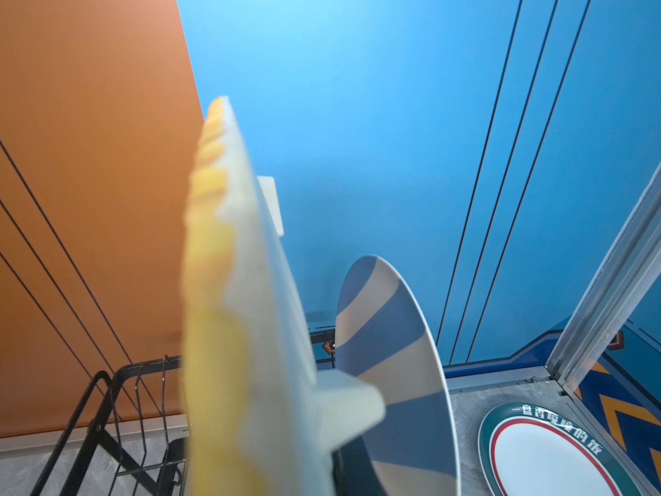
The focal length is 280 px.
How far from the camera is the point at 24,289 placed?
0.354 metres

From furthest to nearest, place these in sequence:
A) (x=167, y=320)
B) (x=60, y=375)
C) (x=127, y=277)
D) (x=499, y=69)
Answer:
(x=60, y=375) → (x=167, y=320) → (x=127, y=277) → (x=499, y=69)

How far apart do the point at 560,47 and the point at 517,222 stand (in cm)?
19.9

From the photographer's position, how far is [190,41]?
248mm

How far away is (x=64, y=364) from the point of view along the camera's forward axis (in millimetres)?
431

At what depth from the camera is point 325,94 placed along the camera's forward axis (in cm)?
28.7

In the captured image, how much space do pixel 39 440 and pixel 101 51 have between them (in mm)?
625

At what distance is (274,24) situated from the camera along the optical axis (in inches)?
9.85

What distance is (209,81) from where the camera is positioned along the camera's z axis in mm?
266

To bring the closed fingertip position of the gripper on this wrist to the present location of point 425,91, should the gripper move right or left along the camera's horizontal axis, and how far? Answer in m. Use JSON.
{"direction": "right", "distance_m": 0.105}

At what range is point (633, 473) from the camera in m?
0.477

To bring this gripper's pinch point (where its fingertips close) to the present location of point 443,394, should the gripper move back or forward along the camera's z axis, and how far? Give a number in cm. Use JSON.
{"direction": "forward", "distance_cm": 5.3}

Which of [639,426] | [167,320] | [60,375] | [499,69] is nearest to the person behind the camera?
[499,69]

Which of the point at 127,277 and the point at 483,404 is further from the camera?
the point at 483,404

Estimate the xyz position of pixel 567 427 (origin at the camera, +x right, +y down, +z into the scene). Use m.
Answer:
(0.384, 0.271, 0.471)

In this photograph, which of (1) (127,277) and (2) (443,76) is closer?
(2) (443,76)

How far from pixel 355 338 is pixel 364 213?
0.506ft

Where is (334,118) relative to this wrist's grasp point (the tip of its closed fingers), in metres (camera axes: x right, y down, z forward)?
(0.007, -0.180, 0.205)

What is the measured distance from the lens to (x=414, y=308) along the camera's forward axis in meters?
0.174

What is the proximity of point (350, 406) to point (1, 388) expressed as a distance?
0.676m

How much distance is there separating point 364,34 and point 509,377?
0.626 m

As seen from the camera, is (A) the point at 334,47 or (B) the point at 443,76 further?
(B) the point at 443,76

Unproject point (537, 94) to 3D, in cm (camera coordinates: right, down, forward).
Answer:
(23.3, -16.2, 31.9)

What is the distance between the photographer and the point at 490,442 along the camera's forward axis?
0.460m

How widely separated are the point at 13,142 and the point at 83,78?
4.08 inches

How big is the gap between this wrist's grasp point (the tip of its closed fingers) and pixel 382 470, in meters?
0.166

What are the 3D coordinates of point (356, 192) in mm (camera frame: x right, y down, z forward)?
(31, -65, 349)
